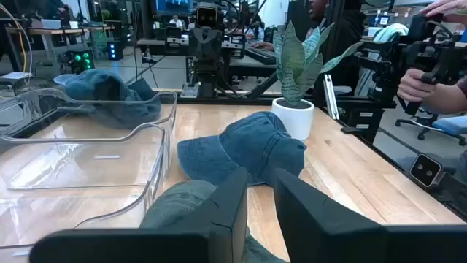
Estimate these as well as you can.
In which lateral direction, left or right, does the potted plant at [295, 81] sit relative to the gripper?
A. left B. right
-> B.
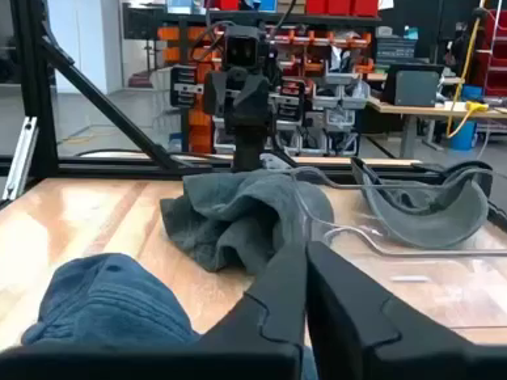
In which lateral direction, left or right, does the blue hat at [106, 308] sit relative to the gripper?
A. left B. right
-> A.
